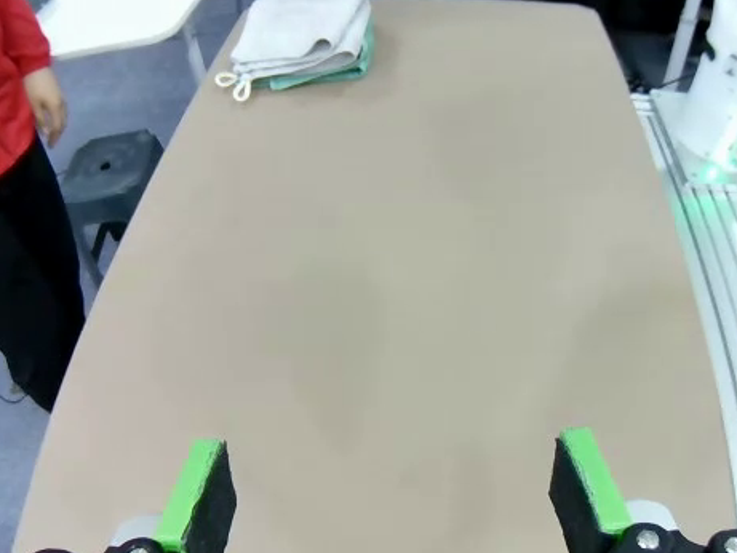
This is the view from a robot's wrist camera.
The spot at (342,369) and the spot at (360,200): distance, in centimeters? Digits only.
20.2
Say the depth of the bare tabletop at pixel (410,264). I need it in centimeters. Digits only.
55.4
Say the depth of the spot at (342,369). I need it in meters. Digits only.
0.490
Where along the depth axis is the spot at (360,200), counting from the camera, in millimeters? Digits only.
612
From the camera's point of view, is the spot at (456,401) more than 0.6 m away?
No.
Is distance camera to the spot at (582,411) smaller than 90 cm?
Yes.
